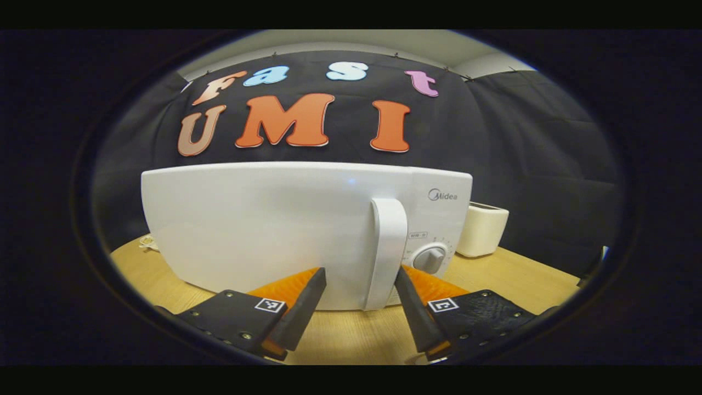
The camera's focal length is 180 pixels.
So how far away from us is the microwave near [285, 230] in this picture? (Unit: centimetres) About 13.2 centimetres.
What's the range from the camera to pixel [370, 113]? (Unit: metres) About 0.662 metres.
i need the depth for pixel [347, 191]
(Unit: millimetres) About 130 millimetres.
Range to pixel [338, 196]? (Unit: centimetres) About 13.0 centimetres.
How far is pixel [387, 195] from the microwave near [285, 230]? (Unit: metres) About 0.087 metres.
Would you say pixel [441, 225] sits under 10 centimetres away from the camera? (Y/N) N.
